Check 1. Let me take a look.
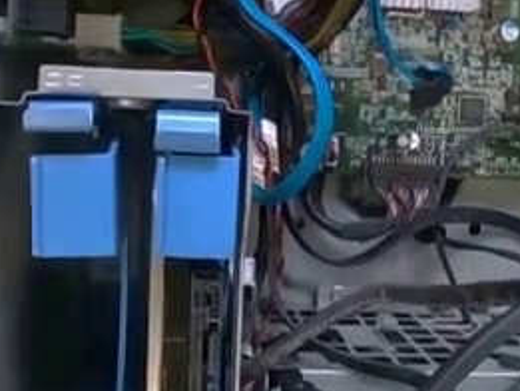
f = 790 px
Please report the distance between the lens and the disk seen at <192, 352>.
21 cm
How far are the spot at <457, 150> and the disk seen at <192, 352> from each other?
18 cm
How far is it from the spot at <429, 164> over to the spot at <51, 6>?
19 cm
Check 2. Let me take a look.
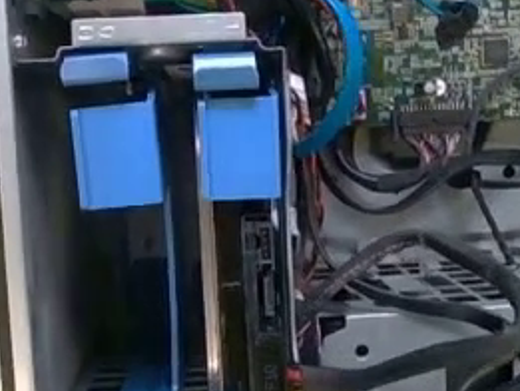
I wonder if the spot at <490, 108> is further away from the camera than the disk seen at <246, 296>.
yes
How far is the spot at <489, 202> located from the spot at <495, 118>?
4 cm
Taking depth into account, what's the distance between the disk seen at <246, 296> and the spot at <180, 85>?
6 cm
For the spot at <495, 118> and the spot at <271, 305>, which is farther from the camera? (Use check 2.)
the spot at <495, 118>
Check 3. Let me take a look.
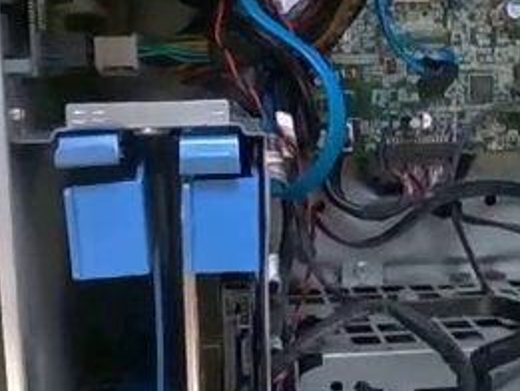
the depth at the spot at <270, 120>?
30 cm
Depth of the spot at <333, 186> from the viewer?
36 cm
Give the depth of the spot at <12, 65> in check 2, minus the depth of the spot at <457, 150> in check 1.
-15 cm
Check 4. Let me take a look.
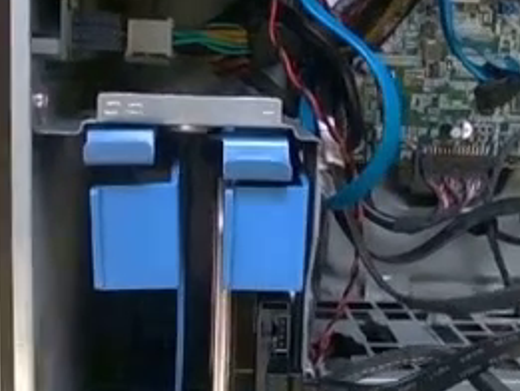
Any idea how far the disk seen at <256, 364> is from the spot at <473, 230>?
16 cm
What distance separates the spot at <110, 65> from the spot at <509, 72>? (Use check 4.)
18 cm
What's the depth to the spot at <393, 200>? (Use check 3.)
36 cm
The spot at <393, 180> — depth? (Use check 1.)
34 cm
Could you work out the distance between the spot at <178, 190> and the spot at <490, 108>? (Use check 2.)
17 cm
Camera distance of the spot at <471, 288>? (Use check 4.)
35 cm
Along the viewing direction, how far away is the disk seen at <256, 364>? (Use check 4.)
20 cm
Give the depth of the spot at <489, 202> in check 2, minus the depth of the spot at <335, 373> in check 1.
9 cm
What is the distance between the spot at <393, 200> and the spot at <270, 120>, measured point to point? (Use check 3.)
9 cm
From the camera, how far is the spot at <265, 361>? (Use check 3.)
23 cm
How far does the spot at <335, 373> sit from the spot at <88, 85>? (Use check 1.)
13 cm
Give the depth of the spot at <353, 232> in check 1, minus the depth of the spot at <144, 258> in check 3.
12 cm
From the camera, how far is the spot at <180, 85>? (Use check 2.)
21 cm
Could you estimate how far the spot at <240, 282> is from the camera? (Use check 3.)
23 cm
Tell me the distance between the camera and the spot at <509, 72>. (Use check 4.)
32 cm
